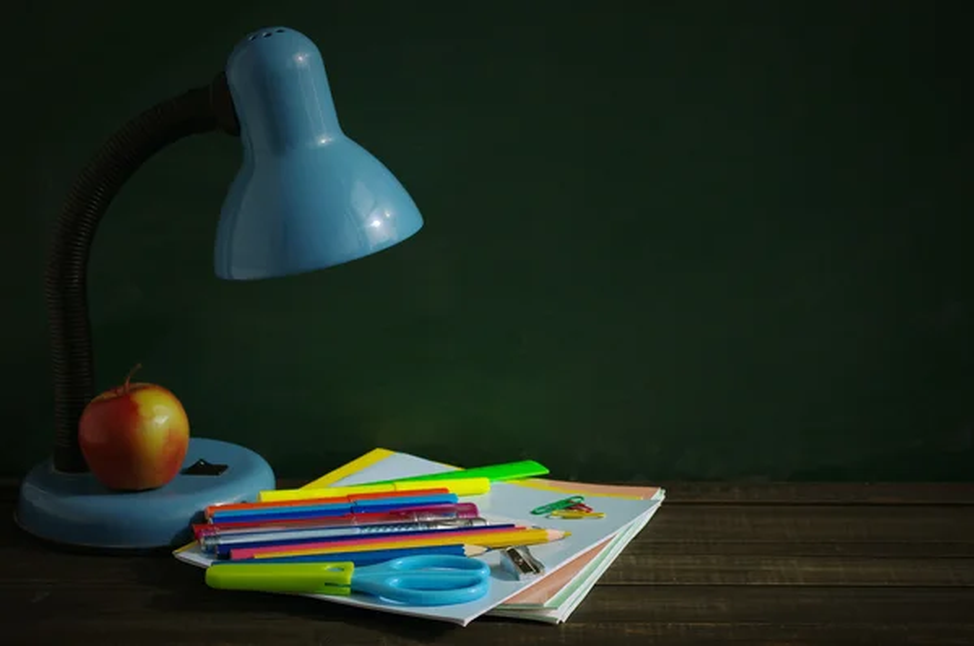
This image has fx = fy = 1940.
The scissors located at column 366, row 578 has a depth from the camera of 1078 millimetres.
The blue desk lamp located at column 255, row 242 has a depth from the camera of 1078 millimetres.
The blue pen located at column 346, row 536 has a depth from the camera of 1140 millimetres.
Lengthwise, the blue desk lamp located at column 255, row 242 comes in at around 312 millimetres.
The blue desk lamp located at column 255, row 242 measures 158 millimetres across.
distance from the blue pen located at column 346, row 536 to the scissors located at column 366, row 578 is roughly 66 millimetres
